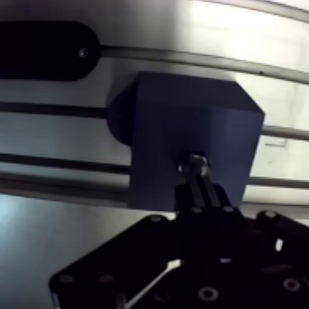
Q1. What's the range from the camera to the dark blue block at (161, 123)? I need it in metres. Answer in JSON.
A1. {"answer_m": 0.173}

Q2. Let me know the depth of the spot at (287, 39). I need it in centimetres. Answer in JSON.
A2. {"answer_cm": 21.5}

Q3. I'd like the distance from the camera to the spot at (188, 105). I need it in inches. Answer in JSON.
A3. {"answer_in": 6.7}

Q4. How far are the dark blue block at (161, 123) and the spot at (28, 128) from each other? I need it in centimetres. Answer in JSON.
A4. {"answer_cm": 13.4}

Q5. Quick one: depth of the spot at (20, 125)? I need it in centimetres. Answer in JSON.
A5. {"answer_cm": 24.9}

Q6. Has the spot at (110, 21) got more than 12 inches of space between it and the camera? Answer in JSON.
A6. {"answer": false}

